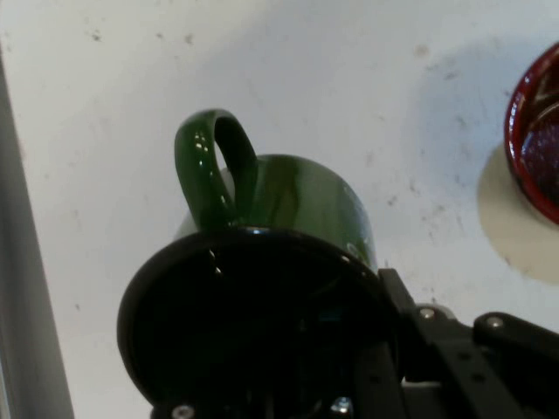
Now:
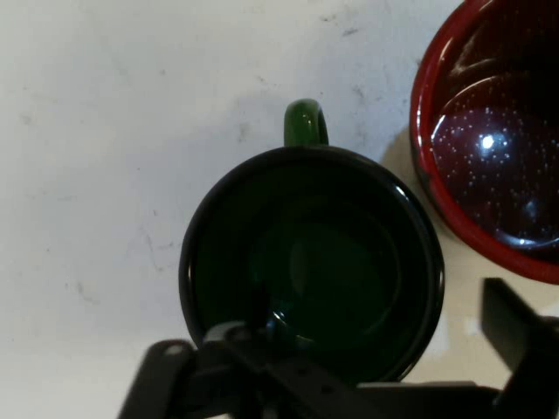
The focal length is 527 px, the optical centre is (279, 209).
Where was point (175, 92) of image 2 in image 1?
[317, 132]
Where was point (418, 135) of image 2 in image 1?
[511, 149]
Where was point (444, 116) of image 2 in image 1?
[531, 133]
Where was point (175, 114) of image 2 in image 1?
[318, 149]
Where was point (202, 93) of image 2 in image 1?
[337, 132]
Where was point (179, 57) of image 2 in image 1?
[318, 107]
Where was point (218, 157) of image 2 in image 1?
[352, 178]
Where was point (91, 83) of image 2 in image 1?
[253, 132]
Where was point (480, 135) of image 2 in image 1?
out of view
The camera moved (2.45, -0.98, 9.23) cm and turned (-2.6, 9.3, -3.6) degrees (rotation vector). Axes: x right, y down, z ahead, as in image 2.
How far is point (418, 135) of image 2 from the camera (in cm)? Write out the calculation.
In image 1: (511, 149)
Lens distortion: small
Without the rotation = (511, 149) rotated by (2.6, -9.3, 3.6) degrees = (420, 140)
Shift in y = 140 − 135 = 5 px, too small to triangulate
Depth by eye ≈ 16.2 cm
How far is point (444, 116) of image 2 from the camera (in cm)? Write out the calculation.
In image 1: (531, 133)
Lens distortion: small
Without the rotation = (531, 133) rotated by (2.6, -9.3, 3.6) degrees = (439, 126)
Shift in y = 126 − 116 = 10 px
Pixels from centre = 126 − 209 = -83 px
Depth = (focal length × move down − pixels from centre × move ahead) ÷ shift = (527 × (-0.98) − (-83) × 9.23) ÷ 10 = (-516.46 − (-766.09)) ÷ 10 = 249.63 ÷ 10 = 25.0 cm
